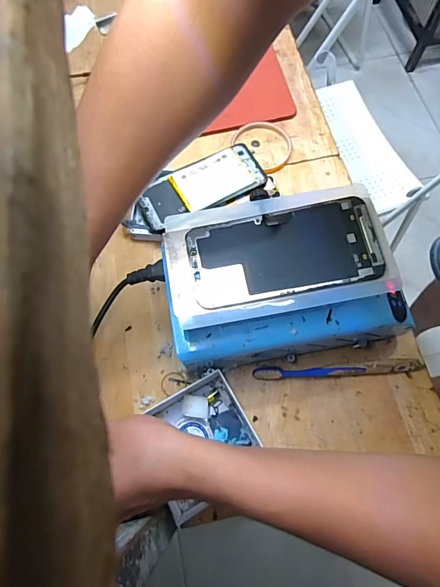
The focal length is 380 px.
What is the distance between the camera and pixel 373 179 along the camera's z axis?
0.860 meters

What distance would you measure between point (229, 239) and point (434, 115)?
4.736ft

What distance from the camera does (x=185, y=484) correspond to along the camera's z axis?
0.837 ft

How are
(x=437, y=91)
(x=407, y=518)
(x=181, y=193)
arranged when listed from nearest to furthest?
1. (x=407, y=518)
2. (x=181, y=193)
3. (x=437, y=91)

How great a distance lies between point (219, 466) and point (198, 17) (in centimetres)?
27.3

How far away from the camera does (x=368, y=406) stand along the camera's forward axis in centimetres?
40.5

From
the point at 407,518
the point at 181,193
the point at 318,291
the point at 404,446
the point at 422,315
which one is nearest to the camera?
the point at 407,518

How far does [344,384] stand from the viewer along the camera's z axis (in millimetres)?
413

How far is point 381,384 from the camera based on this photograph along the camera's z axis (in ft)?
1.348

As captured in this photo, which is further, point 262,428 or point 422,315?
point 422,315

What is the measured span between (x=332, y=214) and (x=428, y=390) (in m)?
0.232

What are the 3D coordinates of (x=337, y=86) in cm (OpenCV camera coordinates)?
(29.2, -51.3, 93.4)

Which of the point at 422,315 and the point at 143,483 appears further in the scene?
the point at 422,315

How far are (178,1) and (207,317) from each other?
0.205 meters

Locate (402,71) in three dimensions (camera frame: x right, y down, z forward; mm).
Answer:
(708, -863, 1458)

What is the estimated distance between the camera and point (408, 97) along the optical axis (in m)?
1.420

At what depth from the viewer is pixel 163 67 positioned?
216mm

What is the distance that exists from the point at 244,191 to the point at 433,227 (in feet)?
3.353

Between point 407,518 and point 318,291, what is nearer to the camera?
point 407,518

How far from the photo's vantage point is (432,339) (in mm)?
1134

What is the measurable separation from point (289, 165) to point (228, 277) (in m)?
0.275

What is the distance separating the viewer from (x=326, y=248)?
320mm

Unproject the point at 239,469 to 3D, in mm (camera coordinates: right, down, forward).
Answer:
(14, 121, 258)
